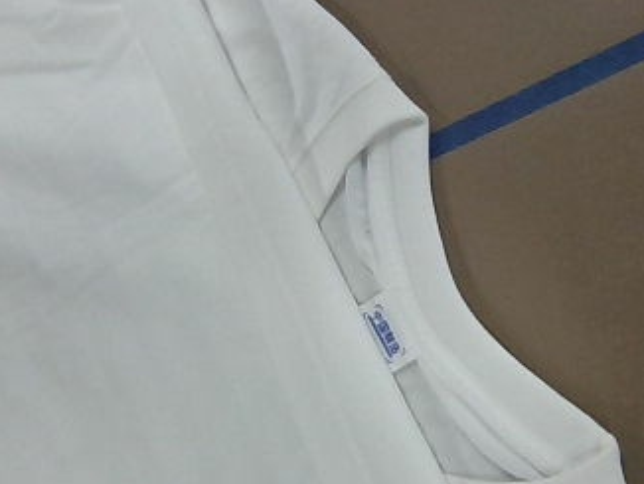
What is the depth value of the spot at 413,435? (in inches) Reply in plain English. In this image, the depth of the spot at 413,435 is roughly 14.3 inches.
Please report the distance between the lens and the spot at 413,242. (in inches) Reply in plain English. The depth of the spot at 413,242 is 14.4 inches.
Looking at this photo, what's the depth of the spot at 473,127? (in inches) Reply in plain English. Relative to the camera, the spot at 473,127 sits at a depth of 14.0 inches.
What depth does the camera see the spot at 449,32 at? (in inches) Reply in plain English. The z-distance from the camera to the spot at 449,32 is 14.2 inches.
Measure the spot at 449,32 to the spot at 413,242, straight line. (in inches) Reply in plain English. The spot at 449,32 and the spot at 413,242 are 3.4 inches apart.
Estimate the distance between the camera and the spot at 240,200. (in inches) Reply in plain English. The distance between the lens and the spot at 240,200 is 15.5 inches.
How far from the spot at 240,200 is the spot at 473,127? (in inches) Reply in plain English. Between the spot at 473,127 and the spot at 240,200, the distance is 4.1 inches.
